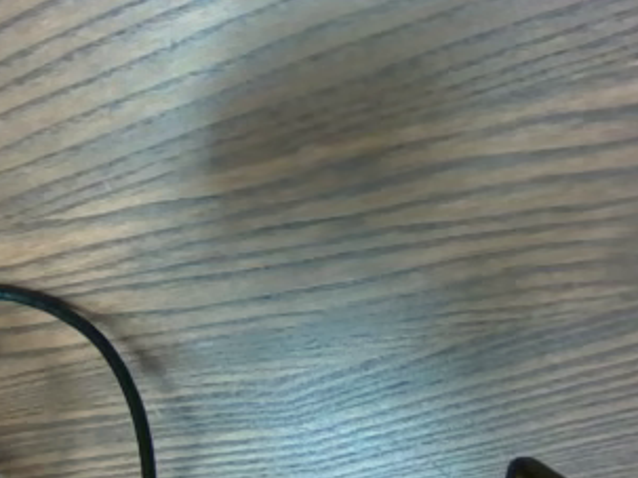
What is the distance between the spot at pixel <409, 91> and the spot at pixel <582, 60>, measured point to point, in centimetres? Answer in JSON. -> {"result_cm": 4.8}
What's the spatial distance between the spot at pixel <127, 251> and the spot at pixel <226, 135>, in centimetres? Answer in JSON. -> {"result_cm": 5.1}
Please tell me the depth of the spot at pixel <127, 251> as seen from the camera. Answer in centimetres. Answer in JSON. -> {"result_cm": 21.8}
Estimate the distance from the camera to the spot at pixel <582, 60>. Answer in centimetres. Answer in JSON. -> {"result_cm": 19.9}
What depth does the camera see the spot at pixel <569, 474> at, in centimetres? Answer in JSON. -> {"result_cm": 24.1}
